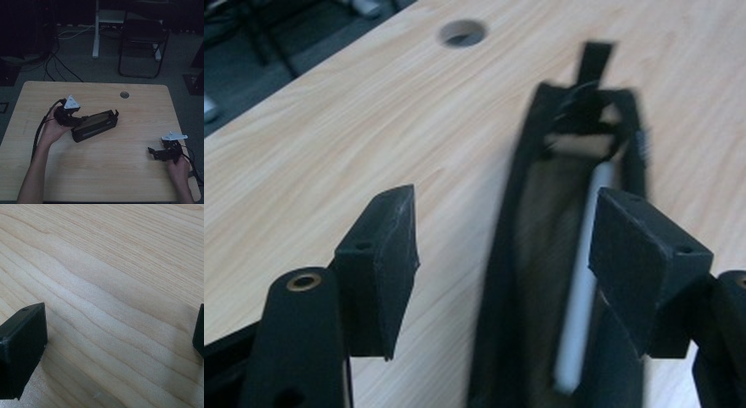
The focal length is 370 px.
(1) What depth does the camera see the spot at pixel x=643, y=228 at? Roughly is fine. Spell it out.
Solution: Eight centimetres.
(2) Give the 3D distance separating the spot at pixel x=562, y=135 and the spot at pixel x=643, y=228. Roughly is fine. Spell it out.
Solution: Eighteen centimetres.
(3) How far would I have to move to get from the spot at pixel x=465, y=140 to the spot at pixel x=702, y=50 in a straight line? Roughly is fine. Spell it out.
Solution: Twenty-three centimetres.
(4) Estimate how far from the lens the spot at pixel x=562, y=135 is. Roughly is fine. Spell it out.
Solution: Twenty-six centimetres.
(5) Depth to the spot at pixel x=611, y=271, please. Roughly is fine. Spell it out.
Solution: Nine centimetres.
